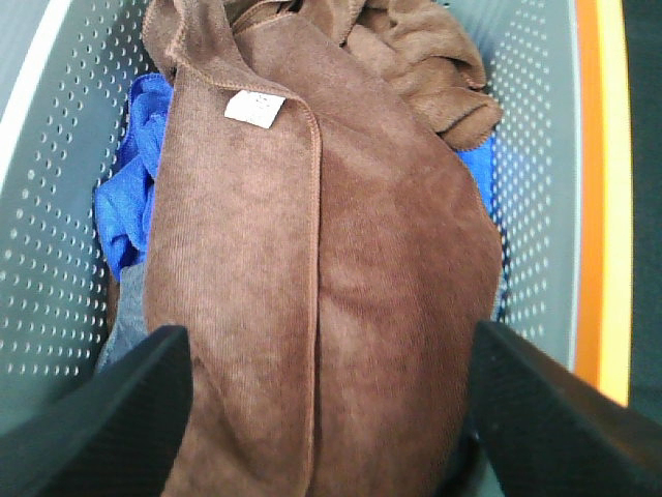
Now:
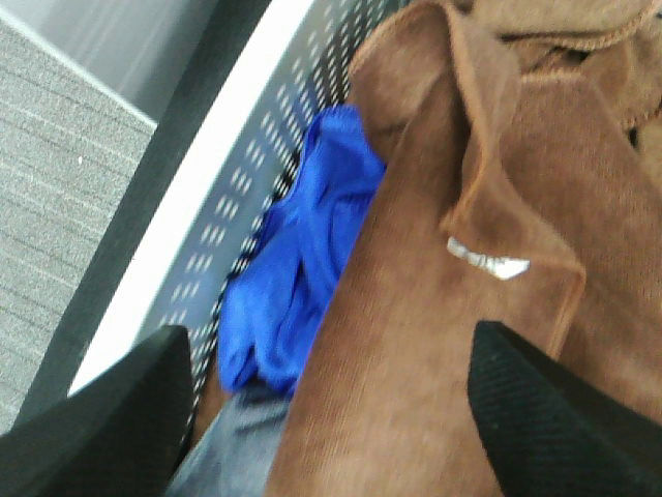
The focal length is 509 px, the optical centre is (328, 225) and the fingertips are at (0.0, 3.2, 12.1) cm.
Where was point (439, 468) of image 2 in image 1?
[259, 254]
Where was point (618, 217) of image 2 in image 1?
[341, 86]
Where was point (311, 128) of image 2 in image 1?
[132, 88]
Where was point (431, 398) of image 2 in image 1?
[242, 211]
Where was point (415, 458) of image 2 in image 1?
[240, 249]
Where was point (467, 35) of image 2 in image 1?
out of view
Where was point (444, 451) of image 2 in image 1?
[261, 242]
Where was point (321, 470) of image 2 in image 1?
[168, 261]
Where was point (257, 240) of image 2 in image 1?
[115, 170]
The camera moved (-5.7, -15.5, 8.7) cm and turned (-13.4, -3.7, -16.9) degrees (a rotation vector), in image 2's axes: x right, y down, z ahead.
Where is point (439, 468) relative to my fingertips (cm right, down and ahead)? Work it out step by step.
Same point in image 1: (259, 254)
Lens distortion: small
With the camera's turn undone = (259, 254) rotated by (13.4, 3.7, 16.9) degrees = (303, 119)
Disparity in y = 119 - 468 = -349 px
Pixels from centre = 119 - 225 = -106 px
Depth = (focal length · move down - pixels from centre · move ahead) / disparity = (509 · (-15.5) - (-106) · 8.7) / (-349) = (-7889.5 - (-922.2)) / (-349) = -6967.3 / (-349) = 20.0 cm
Right of the camera ≈ 4.3 cm
Down from the camera ≈ 9.4 cm
From the fingertips = (right, down, depth) - fingertips = (4.3, 9.4, 20.0) - (0.0, 3.2, 12.1) = (4.3, 6.2, 7.9) cm
Would closing now pinch that exact spot? no
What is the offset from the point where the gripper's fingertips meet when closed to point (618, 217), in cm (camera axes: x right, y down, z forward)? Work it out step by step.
Same point in image 1: (341, 86)
Lens distortion: small
With the camera's turn undone = (341, 86) rotated by (13.4, 3.7, 16.9) degrees = (439, -37)
Disparity in y = -37 - 217 = -254 px
Pixels from centre = -37 - 225 = -262 px
Depth = (focal length · move down - pixels from centre · move ahead) / disparity = (509 · (-15.5) - (-262) · 8.7) / (-254) = (-7889.5 - (-2279.4)) / (-254) = -5610.1 / (-254) = 22.1 cm
Right of the camera ≈ 12.4 cm
Down from the camera ≈ -0.3 cm
From the fingertips = (right, down, depth) - fingertips = (12.4, -0.3, 22.1) - (0.0, 3.2, 12.1) = (12.4, -3.5, 10.0) cm
Would closing now pinch that exact spot? no
